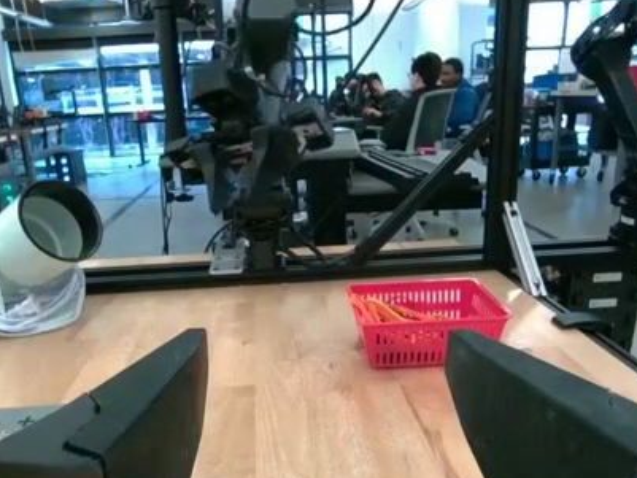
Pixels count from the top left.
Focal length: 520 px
* **further back: the spot at <177, 283> or the spot at <94, 118>:** the spot at <94, 118>
* **the spot at <542, 54> z distance from camera:** 4.96 m
* **the spot at <331, 381> depth value:** 0.51 m
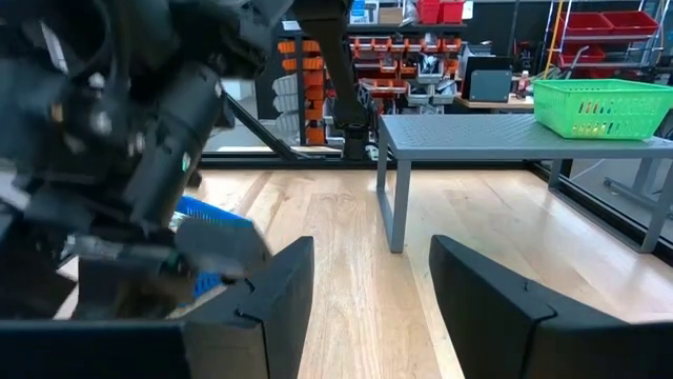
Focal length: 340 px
* **further back: the spot at <14, 157> or the spot at <341, 323>:** the spot at <341, 323>
* **the spot at <493, 362> z distance from camera:** 0.07 m
* **the spot at <632, 70> depth value:** 3.35 m
